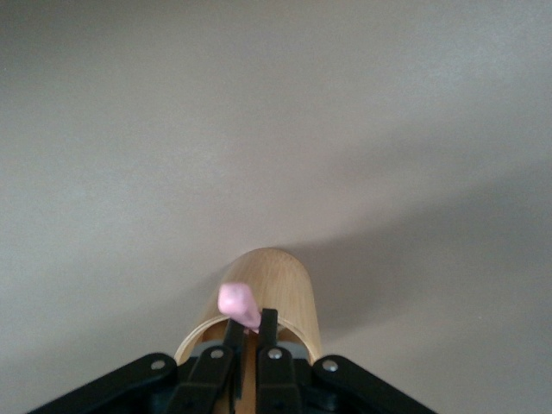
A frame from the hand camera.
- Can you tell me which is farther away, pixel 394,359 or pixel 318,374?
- pixel 394,359
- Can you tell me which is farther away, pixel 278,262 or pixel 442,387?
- pixel 442,387
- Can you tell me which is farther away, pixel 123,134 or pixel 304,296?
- pixel 123,134
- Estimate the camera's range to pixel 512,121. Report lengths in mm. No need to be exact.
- 267 millimeters
